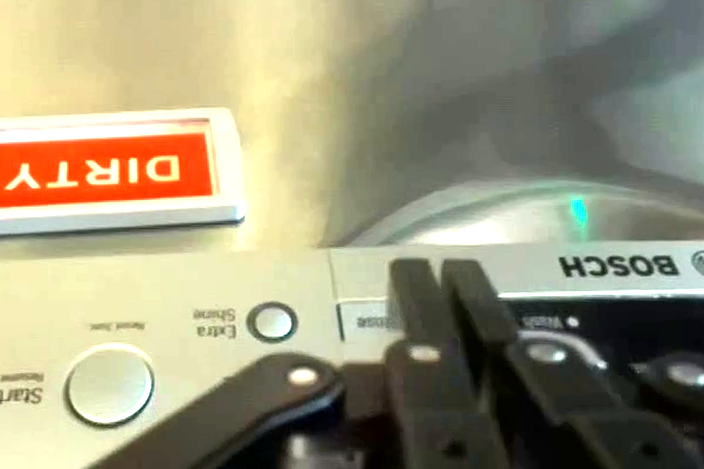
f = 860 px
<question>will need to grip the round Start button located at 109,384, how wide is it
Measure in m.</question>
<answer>0.021 meters.</answer>
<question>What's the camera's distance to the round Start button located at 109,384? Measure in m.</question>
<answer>0.207 meters.</answer>
